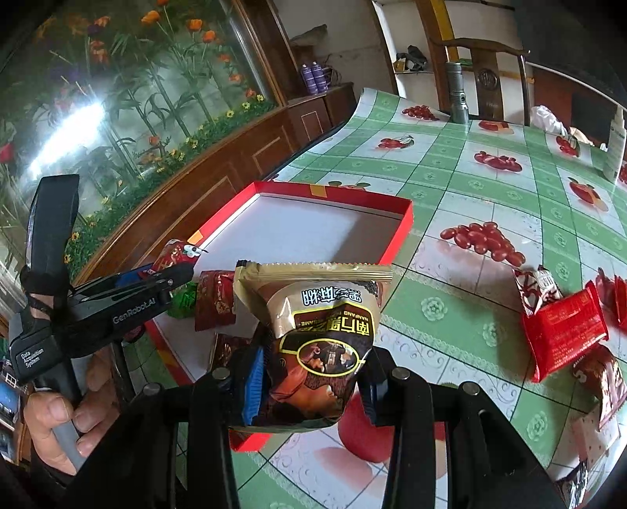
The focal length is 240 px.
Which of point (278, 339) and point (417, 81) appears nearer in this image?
point (278, 339)

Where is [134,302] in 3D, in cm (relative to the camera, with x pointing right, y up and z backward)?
(-10.1, -2.1, -11.1)

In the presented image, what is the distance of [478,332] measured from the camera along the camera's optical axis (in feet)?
0.488

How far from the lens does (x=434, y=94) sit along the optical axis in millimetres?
1007

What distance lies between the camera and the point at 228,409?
0.214 ft

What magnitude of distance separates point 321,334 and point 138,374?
269 millimetres

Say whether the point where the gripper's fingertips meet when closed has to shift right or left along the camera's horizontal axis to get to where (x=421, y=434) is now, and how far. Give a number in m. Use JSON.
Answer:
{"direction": "right", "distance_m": 0.028}

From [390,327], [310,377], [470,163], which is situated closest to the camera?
[310,377]

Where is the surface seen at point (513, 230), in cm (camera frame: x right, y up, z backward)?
(22.0, 3.8, -19.1)

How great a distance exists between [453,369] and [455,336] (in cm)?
2.7

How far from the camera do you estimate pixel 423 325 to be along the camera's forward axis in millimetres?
171

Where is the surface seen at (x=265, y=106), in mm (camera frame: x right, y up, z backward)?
(-249, 880, -1113)

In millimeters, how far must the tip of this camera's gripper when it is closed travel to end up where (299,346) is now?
42

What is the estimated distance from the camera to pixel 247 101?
3.440 feet

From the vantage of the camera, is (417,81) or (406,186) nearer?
(406,186)

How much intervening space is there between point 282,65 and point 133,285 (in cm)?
166.5

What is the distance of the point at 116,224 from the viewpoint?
723mm

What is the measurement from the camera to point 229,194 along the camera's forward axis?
108.2 cm

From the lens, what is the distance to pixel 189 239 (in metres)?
0.317

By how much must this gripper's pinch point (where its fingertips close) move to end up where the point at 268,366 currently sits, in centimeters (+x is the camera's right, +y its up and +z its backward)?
(-1.8, -0.4, 4.0)

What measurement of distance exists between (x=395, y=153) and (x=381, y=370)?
38.6cm

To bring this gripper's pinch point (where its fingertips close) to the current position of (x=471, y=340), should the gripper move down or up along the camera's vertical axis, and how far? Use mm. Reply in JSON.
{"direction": "down", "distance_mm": 20}

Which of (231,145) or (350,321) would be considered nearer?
(350,321)

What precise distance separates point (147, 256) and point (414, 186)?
0.977 metres

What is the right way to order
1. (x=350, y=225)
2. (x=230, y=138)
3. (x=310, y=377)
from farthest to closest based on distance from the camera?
1. (x=230, y=138)
2. (x=350, y=225)
3. (x=310, y=377)

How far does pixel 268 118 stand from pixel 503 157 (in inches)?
45.84

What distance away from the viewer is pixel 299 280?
0.344ft
